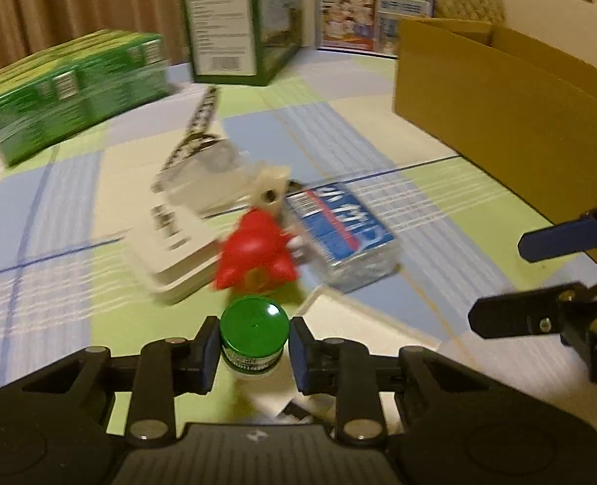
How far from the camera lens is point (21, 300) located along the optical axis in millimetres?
221

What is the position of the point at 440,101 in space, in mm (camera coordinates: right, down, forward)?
(163, -156, 371)

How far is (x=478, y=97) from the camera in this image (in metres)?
0.320

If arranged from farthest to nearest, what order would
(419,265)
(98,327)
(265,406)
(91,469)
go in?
(419,265) → (98,327) → (265,406) → (91,469)

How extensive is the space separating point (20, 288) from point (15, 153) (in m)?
0.233

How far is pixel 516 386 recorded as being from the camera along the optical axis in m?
0.185

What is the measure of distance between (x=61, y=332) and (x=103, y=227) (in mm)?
109

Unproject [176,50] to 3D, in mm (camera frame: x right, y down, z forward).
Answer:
(-464, -759, 1244)

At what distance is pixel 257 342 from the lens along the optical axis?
0.464 ft

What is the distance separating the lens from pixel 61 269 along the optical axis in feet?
0.810

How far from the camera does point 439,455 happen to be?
0.053m

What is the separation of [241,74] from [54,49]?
13.00 inches

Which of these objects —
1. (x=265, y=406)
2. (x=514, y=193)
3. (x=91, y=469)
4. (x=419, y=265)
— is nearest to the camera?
(x=91, y=469)

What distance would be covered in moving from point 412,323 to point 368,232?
6.6 cm

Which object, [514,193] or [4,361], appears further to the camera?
[514,193]

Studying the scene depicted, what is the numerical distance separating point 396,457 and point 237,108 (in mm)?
456

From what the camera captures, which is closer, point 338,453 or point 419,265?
point 338,453

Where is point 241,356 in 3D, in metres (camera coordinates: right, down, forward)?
(-0.022, 0.045, 0.138)

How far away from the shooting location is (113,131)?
40.9 cm

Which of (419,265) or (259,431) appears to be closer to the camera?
(259,431)

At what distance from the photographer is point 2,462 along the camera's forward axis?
3.8 cm

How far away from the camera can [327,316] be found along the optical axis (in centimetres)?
22.6

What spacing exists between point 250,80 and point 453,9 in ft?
1.878
